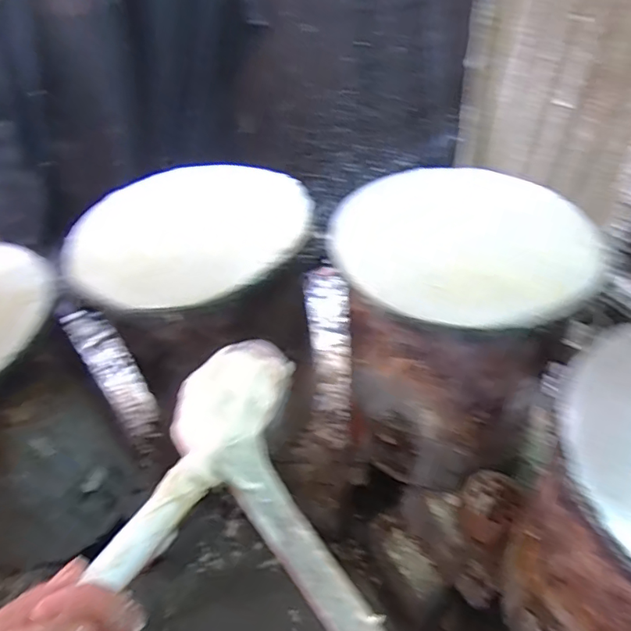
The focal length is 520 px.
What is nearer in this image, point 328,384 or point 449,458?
point 449,458

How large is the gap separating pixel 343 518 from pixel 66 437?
0.683 meters

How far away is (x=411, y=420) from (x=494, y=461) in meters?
0.225

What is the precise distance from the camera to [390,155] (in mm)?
1730

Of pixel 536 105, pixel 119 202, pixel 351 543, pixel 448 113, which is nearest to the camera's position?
pixel 119 202

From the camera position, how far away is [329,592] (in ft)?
1.046

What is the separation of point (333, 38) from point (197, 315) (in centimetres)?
111.7

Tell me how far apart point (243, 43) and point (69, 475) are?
1.253m

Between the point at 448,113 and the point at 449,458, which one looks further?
the point at 448,113

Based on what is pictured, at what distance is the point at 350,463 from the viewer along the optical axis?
1.158 m

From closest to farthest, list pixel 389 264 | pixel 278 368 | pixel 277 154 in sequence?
pixel 278 368 → pixel 389 264 → pixel 277 154

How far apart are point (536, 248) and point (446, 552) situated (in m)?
0.600

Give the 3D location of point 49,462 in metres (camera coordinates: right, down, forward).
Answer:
(-0.425, 0.235, 0.835)

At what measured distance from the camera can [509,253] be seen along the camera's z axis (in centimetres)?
79.2

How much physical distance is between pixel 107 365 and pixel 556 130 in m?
1.333

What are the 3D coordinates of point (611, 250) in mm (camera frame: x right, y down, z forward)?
(543, -120, 959)

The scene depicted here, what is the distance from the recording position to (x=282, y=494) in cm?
32.8

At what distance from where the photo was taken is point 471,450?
954 millimetres

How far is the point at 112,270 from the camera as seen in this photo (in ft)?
2.634

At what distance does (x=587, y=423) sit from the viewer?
1.816 ft

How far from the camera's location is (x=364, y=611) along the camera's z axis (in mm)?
321

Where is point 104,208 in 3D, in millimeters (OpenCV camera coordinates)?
(-366, -186, 905)

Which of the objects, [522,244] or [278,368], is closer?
[278,368]
